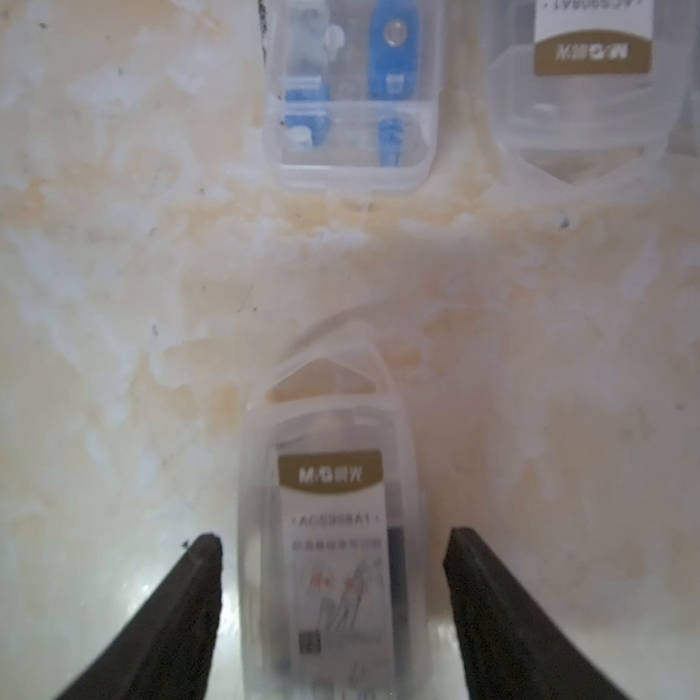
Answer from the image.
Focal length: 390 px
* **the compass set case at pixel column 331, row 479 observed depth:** 9.1 centimetres
